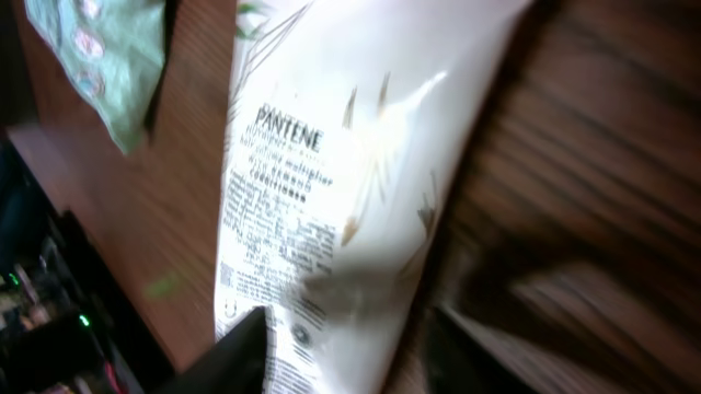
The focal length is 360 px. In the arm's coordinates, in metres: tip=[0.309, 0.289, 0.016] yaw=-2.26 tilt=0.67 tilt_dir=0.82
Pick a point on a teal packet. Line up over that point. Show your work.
Teal packet: at (101, 33)
Spot straight below the gripper: (349, 323)
Gap right in the picture ~ -0.131 m
Gap up in the picture ~ 0.074 m
Picture right, in the arm's axes = (cos(yaw), sin(yaw)) = (cos(-2.26), sin(-2.26)) = (-0.636, -0.772)
Picture up, in the arm's axes = (-sin(yaw), cos(yaw)) = (0.772, -0.636)
Move = gap right * picture right + gap up * picture up = -0.131 * (-0.636, -0.772) + 0.074 * (0.772, -0.636) = (0.140, 0.054) m
Target = tip + move = (0.309, 0.289) + (0.140, 0.054) = (0.449, 0.343) m
Length of the move = sqrt(0.140**2 + 0.054**2) = 0.150 m
Lined up before the move (within 0.02 m)? 0.150 >= 0.02, so no
